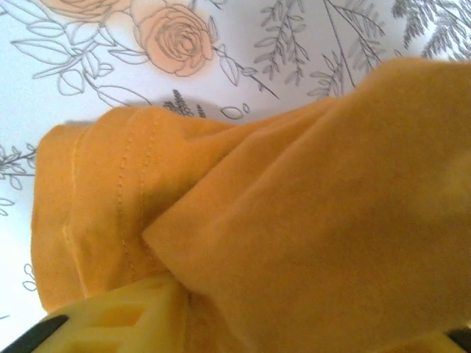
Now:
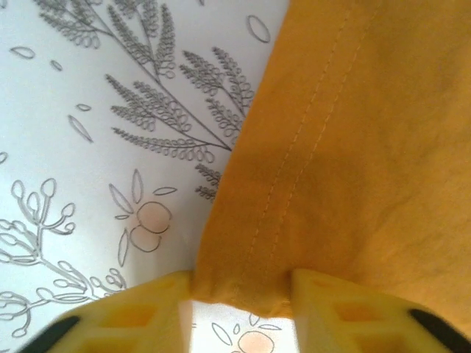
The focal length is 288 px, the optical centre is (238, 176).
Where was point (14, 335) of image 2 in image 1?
out of view
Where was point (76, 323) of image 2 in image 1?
on the gripper
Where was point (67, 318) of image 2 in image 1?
on the gripper
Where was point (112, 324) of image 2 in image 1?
on the gripper
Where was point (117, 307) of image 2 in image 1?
on the gripper
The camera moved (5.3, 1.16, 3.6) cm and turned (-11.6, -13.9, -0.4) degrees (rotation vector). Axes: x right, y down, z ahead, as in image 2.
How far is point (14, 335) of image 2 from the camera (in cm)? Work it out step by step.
In image 1: out of view, so can't triangulate
Depth ~ 9.9 cm
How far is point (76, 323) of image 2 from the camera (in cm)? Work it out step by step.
In image 1: it moves with the camera, so can't triangulate
Depth ~ 6.2 cm
